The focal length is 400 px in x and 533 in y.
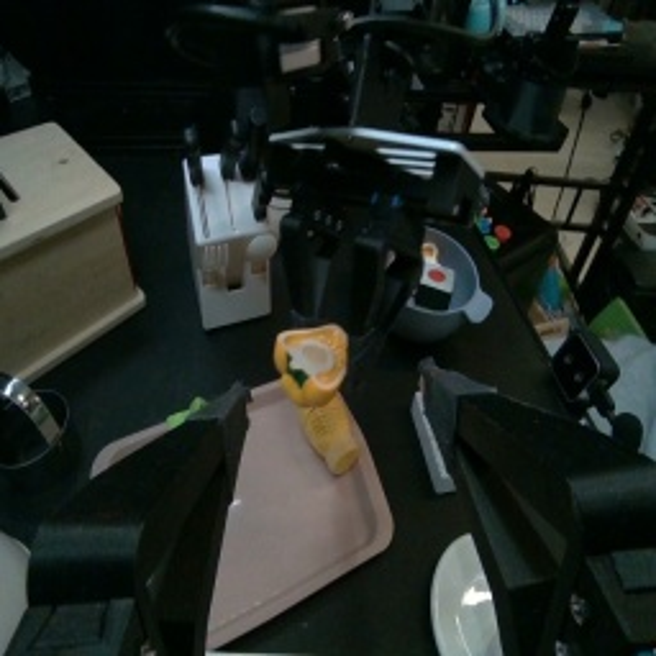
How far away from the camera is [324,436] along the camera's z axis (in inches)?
13.36

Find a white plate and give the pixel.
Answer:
(472, 606)

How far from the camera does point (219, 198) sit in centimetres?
37.2

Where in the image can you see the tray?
(260, 526)
